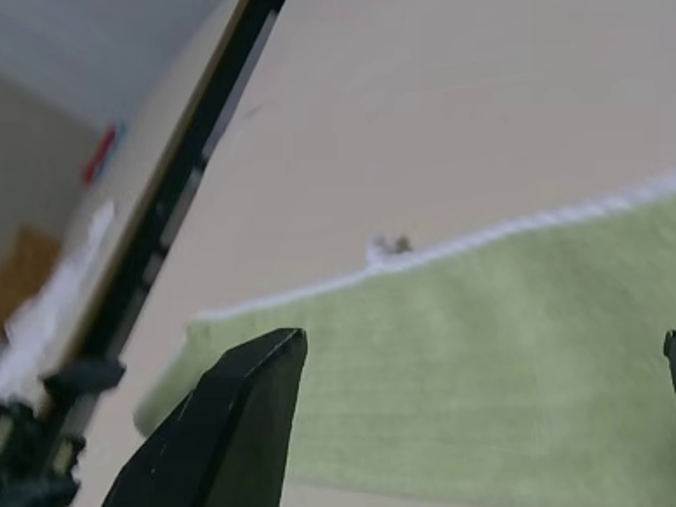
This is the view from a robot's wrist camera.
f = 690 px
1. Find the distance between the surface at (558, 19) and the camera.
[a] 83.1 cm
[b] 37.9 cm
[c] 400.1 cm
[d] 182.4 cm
b
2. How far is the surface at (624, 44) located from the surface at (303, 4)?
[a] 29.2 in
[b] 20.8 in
a
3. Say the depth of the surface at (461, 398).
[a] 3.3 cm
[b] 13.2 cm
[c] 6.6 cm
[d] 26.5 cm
d
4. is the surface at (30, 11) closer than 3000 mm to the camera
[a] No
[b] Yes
b
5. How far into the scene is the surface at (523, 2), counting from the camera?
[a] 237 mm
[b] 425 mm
b
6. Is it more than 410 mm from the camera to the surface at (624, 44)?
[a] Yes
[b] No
b
